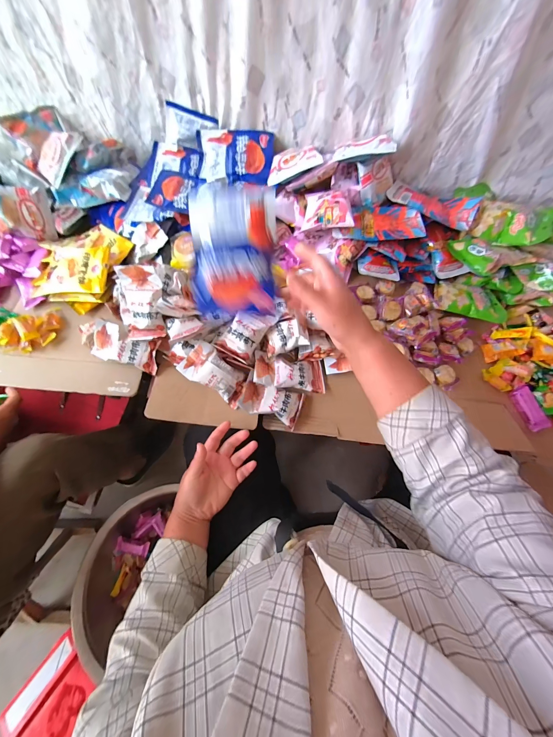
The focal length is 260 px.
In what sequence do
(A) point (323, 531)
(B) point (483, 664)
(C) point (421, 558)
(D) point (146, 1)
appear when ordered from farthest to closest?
(D) point (146, 1) > (A) point (323, 531) > (C) point (421, 558) > (B) point (483, 664)

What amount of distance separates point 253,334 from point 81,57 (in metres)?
0.656

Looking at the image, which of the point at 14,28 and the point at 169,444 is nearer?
the point at 14,28

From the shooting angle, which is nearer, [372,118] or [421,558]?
[421,558]

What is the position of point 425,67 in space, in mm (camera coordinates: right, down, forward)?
(267, -540, 474)

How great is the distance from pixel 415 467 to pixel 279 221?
1.916ft

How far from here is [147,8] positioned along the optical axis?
462mm

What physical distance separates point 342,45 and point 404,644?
2.720 feet

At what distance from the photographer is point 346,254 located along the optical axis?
1.980 feet

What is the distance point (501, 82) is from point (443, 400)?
0.618 m

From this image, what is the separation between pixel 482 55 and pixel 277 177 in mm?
398

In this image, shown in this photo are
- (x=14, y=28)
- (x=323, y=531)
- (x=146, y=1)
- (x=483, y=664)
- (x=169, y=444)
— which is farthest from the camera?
(x=169, y=444)

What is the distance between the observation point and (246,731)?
177 millimetres

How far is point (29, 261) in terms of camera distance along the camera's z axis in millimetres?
601

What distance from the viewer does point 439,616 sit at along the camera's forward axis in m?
0.220

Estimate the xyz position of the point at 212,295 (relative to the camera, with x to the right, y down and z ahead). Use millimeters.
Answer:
(-90, -102, 369)

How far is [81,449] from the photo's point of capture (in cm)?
54.5

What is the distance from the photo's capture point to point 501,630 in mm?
198

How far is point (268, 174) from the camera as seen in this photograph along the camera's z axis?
60.2cm

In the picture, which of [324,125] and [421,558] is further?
[324,125]

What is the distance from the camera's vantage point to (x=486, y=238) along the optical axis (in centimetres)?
60.0

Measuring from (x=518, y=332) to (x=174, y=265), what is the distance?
2.460ft

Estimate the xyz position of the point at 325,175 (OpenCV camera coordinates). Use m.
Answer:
(0.108, -0.426, 0.584)
